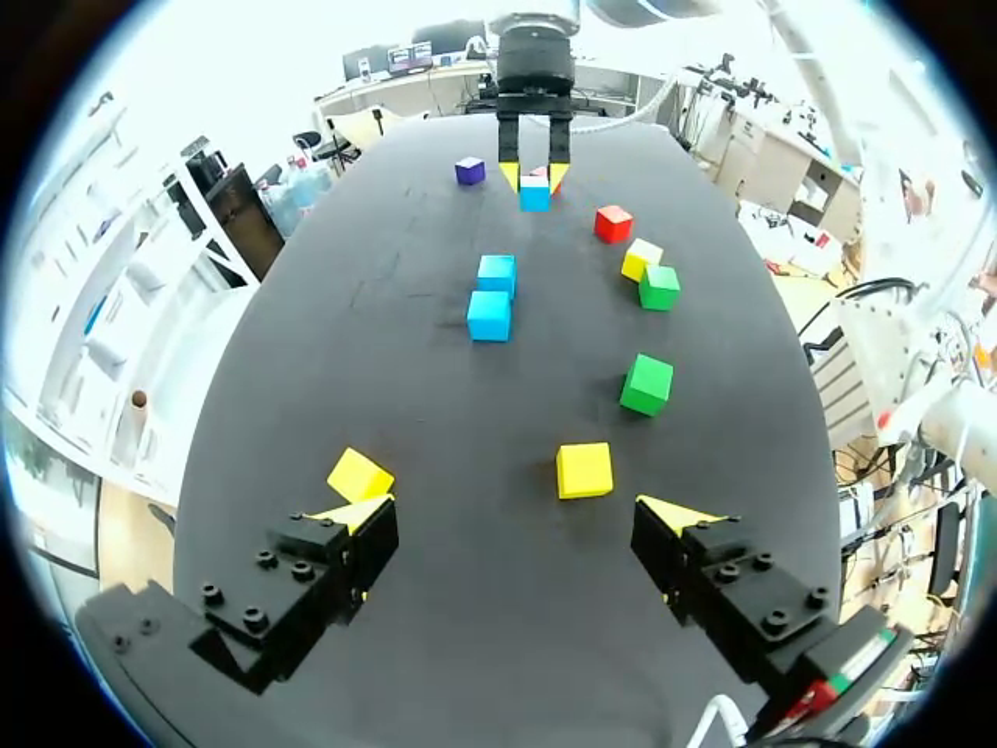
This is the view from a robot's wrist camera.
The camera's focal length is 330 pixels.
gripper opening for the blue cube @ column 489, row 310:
3.3 cm
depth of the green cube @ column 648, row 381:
21.9 cm
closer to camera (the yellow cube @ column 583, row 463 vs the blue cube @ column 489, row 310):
The yellow cube
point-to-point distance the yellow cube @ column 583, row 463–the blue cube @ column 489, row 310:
13.5 cm
